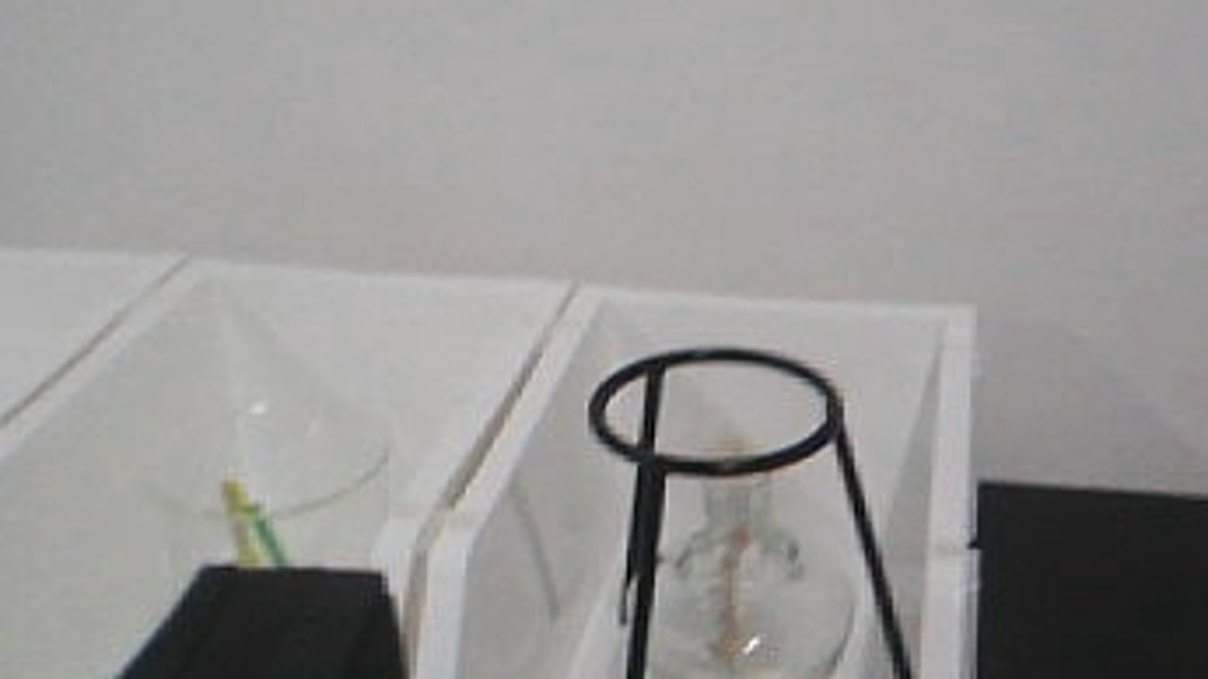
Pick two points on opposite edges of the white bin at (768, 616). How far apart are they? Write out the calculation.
Physical size ~ 15.5 cm
Edges: (426, 597), (971, 628)
Apparent size = sqrt((971 - 426)**2 + (628 - 597)**2) = 546 px
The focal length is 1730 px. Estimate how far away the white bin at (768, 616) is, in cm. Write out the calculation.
Distance = focal length * physical size / apparent size = 1730 * 15.5 / 546 = 49.1 cm
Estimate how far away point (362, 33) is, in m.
0.714
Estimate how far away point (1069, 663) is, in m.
0.638
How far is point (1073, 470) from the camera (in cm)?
75.4
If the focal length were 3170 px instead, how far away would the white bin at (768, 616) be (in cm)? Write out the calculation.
Distance = focal length * physical size / apparent size = 3170 * 15.5 / 546 = 90.0 cm
